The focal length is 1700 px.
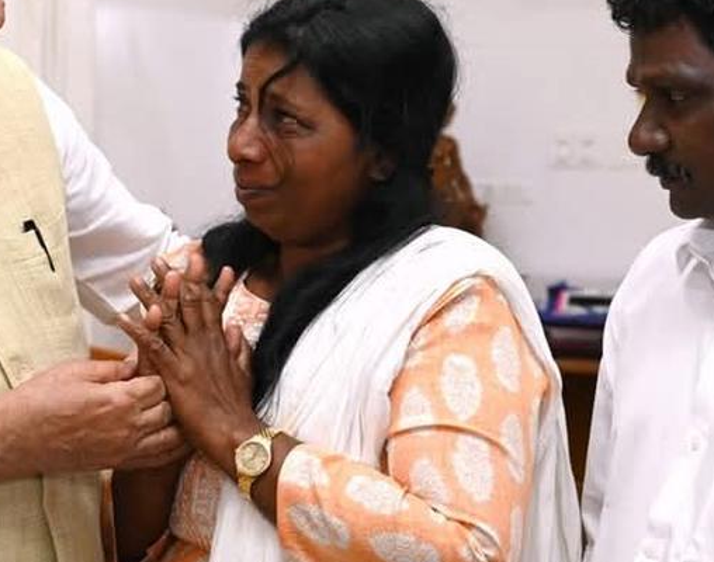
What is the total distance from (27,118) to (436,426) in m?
0.59

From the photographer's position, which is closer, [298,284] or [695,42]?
[695,42]

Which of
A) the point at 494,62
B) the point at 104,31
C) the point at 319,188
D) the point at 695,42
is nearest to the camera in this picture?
the point at 695,42

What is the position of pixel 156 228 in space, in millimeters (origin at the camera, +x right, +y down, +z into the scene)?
(-248, -65, 2109)

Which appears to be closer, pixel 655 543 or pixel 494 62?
pixel 655 543

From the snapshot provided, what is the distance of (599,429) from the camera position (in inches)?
69.6

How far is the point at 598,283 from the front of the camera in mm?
7112

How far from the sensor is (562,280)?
282 inches

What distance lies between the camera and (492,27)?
7.36m

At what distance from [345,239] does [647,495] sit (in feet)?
1.48

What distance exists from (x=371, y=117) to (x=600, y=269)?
214 inches

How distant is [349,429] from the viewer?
67.2 inches

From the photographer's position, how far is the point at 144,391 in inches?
64.6

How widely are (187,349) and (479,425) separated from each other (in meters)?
0.31

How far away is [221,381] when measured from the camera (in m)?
1.71

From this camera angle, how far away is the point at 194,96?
6218mm

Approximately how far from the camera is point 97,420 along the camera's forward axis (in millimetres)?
1600

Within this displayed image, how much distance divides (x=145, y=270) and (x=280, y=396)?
42 cm

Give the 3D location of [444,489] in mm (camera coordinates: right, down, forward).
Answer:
(84, 199, 1623)

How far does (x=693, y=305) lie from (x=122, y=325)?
600mm

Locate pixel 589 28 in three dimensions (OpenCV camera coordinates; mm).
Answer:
(971, -1053, 7127)

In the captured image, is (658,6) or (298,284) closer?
(658,6)

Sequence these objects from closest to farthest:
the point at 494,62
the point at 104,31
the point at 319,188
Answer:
the point at 319,188
the point at 104,31
the point at 494,62
